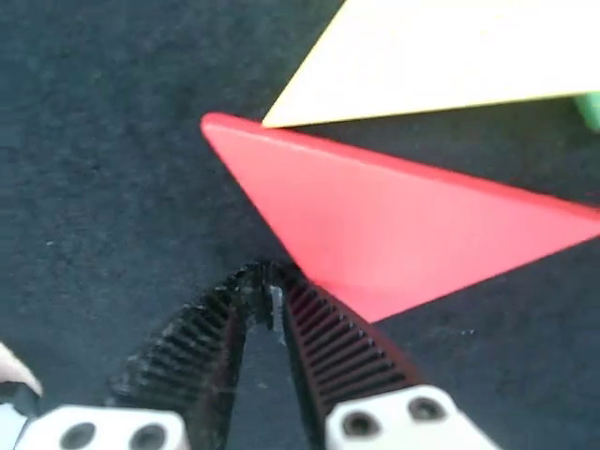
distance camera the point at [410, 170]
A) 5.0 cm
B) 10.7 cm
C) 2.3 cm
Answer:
B
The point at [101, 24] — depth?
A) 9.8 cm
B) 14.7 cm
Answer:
A
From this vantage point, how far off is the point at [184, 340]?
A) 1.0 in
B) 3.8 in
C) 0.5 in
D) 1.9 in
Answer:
B
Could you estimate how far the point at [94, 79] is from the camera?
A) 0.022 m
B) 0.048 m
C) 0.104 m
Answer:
C
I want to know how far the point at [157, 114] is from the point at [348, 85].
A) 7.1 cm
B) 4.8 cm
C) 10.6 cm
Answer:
B
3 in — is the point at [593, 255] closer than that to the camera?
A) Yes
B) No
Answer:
B
